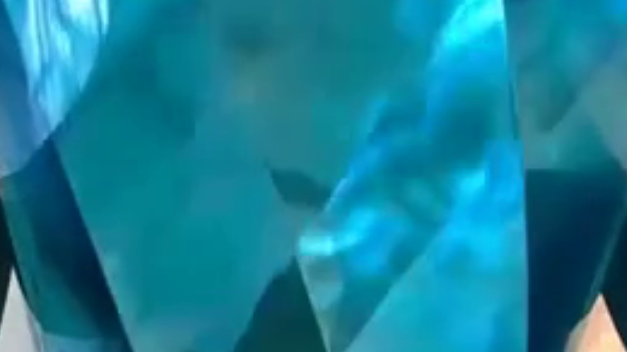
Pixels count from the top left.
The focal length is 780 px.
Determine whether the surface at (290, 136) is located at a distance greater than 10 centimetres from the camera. No
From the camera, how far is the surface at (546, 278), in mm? 80 millimetres
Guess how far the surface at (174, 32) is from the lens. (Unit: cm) 6.0 centimetres
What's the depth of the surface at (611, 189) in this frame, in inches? 3.2 inches
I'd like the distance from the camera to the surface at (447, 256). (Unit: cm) 7.3 centimetres
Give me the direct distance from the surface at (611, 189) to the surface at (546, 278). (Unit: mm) 11 millimetres
